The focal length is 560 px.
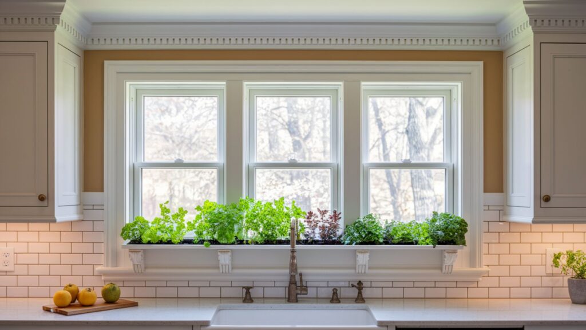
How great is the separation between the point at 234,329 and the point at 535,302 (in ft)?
5.52

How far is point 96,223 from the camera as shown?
3.17 m

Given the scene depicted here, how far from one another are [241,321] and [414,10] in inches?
74.0

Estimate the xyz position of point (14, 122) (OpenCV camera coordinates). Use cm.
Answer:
(-139, -21, 278)

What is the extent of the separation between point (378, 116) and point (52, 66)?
1.80 metres

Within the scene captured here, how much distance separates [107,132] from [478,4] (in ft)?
6.93

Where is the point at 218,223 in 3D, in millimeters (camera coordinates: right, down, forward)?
(-404, 314, 3012)

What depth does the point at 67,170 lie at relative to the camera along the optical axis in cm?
296

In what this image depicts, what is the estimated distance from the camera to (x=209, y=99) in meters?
3.31

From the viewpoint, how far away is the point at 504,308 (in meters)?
2.91

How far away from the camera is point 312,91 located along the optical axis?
3301 mm

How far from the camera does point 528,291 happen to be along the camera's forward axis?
320cm

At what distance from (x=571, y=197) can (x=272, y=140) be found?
164 cm

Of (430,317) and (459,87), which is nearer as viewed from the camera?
(430,317)

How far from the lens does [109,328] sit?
263 cm

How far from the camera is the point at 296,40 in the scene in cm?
314

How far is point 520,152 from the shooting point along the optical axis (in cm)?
297

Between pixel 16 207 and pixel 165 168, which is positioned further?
pixel 165 168

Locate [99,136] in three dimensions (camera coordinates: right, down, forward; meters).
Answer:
(-1.10, -0.16, 3.16)

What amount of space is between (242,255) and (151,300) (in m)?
0.56
